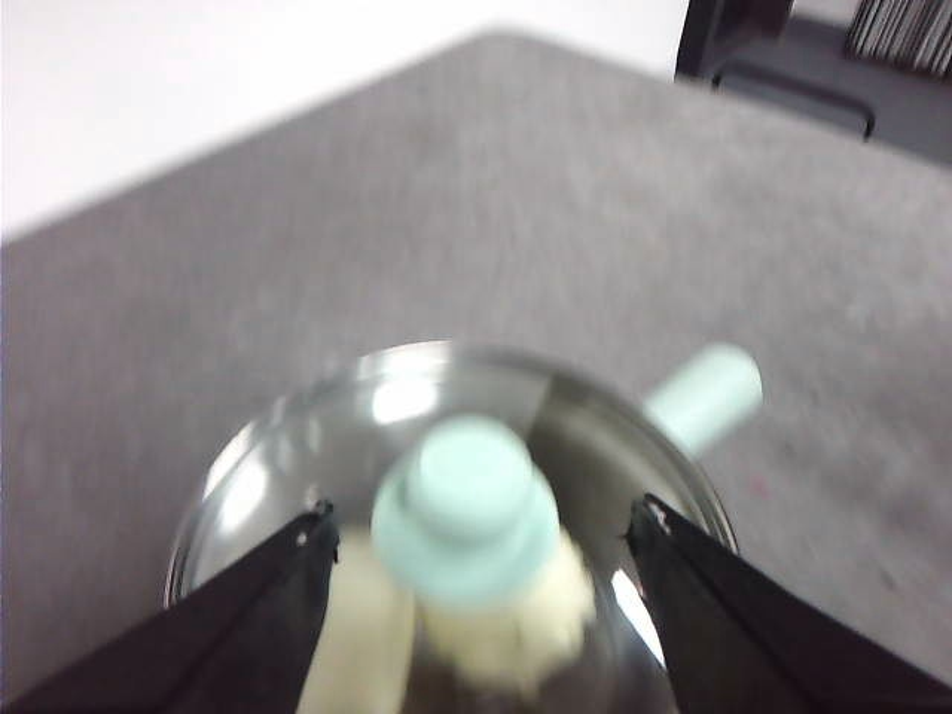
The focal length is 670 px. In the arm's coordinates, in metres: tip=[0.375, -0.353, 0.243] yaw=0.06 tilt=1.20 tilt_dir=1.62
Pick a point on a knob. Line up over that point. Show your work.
Knob: at (463, 506)
Spot straight below the gripper: (485, 617)
Gap right in the image ≈ -0.005 m
Gap up in the image ≈ 0.015 m
Image right, in the arm's axes = (cos(yaw), sin(yaw)) = (cos(0.06), sin(0.06)) = (0.998, 0.060)
Image up, in the arm's axes = (-sin(yaw), cos(yaw)) = (-0.060, 0.998)
Move = gap right × image right + gap up × image up = -0.005 × (0.998, 0.060) + 0.015 × (-0.060, 0.998) = (-0.006, 0.015) m
Target = tip + move = (0.375, -0.353) + (-0.006, 0.015) = (0.369, -0.338) m
Distance to move = √((-0.006)² + 0.015²) = 0.016 m
Lined up to begin with (within 0.02 m)? 0.016 < 0.02, so yes
